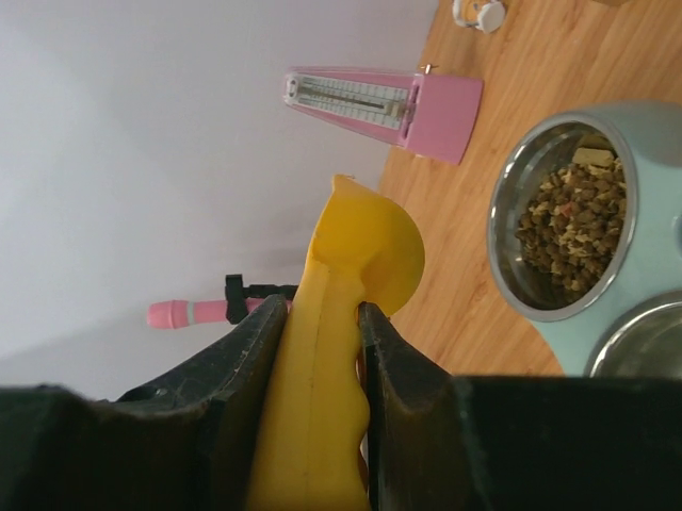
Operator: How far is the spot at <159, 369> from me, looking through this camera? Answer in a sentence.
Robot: From where the picture was taken, the spot at <159, 369> is about 96 centimeters away.
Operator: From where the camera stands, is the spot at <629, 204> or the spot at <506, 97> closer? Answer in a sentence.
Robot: Looking at the spot at <629, 204> and the spot at <506, 97>, the camera sits closer to the spot at <629, 204>.
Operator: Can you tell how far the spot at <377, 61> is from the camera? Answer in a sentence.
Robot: The image puts the spot at <377, 61> at a depth of 63 centimeters.
